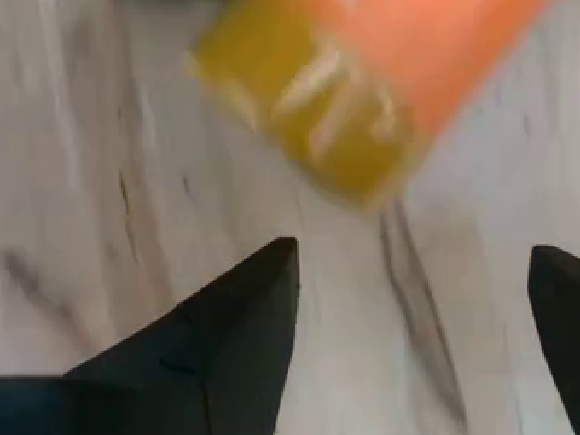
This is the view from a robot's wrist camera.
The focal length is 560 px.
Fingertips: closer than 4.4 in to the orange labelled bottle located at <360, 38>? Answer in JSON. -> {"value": true}
